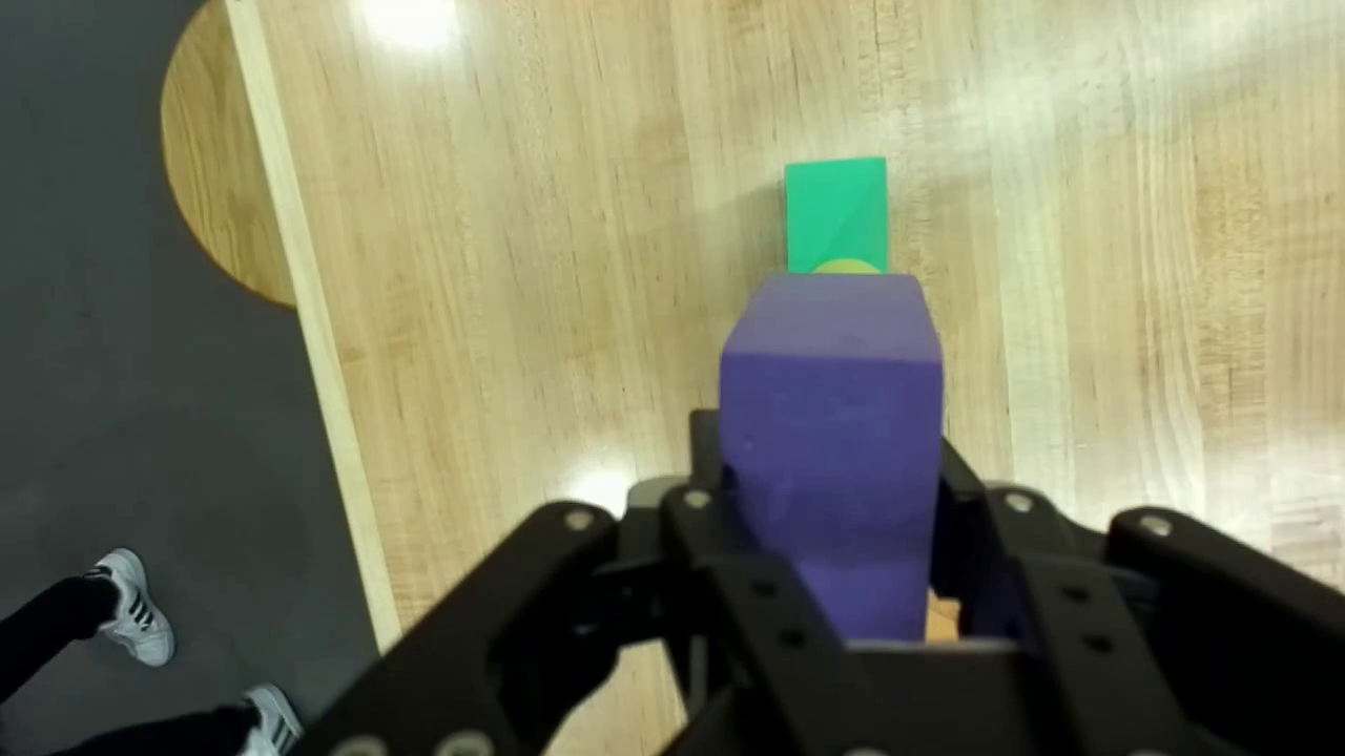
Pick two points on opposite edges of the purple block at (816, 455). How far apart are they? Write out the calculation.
Actual span ≈ 3.8 cm
Edges: (722, 453), (940, 459)
Span in pixels = √((940 - 722)² + (459 - 453)²) = 218 px
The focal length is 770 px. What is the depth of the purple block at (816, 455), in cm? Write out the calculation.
Depth = focal length · actual span / span in pixels = 770 · 3.8 / 218 = 13.4 cm
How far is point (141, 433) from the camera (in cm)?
177.3
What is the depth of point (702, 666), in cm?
10.5
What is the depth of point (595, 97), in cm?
37.3
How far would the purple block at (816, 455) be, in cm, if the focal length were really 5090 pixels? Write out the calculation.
Depth = focal length · actual span / span in pixels = 5090 · 3.8 / 218 = 88.7 cm
